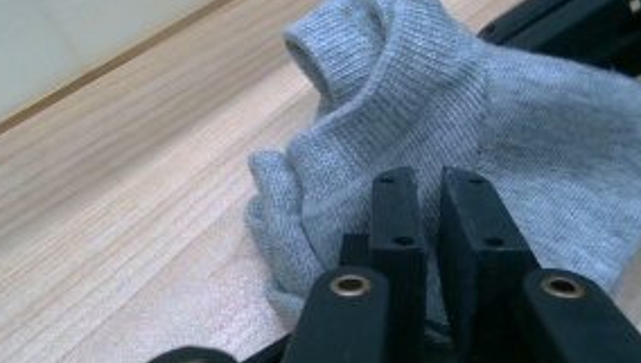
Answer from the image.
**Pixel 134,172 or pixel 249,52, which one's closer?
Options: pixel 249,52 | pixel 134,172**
pixel 134,172

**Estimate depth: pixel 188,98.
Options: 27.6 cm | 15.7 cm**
15.7 cm

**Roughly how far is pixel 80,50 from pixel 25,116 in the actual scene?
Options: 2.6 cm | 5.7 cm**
2.6 cm

